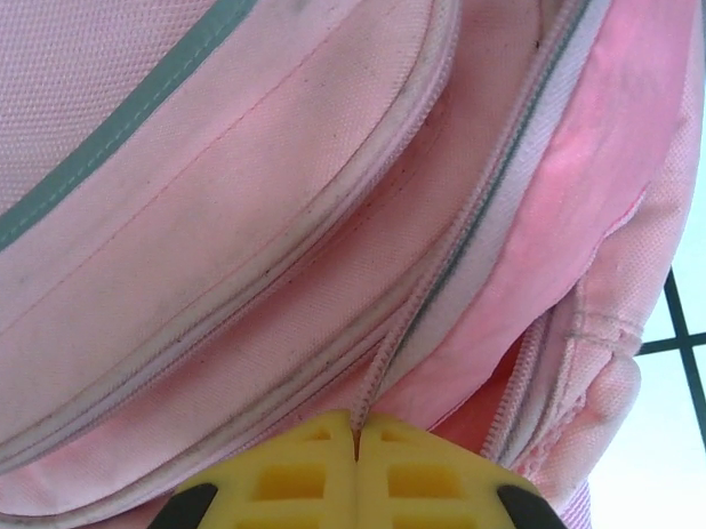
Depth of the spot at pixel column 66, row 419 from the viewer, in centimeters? approx. 10.4 centimeters
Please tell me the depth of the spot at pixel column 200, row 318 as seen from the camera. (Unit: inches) approx. 3.9 inches
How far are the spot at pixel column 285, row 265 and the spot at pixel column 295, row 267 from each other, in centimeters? approx. 0.3 centimeters
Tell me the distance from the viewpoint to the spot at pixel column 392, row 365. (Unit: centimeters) approx. 9.3 centimeters
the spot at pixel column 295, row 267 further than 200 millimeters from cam no
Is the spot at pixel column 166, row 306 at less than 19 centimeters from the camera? yes
